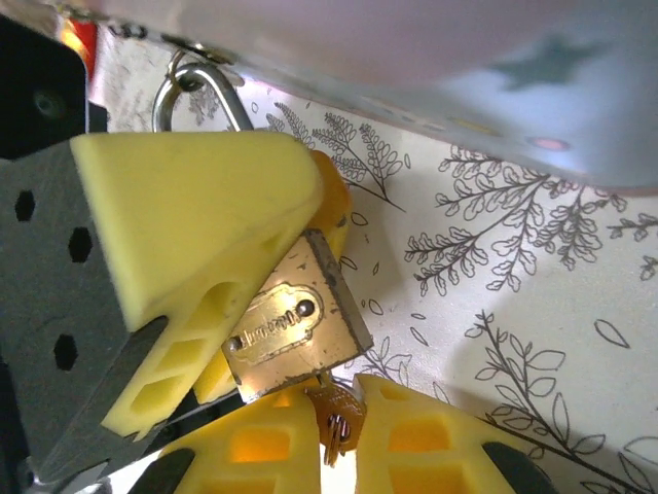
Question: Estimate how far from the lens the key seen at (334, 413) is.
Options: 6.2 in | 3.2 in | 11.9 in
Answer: 3.2 in

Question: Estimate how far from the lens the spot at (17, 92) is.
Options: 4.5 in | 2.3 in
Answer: 4.5 in

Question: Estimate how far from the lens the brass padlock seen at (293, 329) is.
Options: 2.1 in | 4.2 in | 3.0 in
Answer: 3.0 in

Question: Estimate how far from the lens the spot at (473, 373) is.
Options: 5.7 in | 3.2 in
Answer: 3.2 in

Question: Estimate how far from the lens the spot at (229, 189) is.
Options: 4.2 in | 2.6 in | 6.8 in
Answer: 2.6 in

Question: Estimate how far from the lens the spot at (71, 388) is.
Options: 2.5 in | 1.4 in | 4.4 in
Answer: 2.5 in

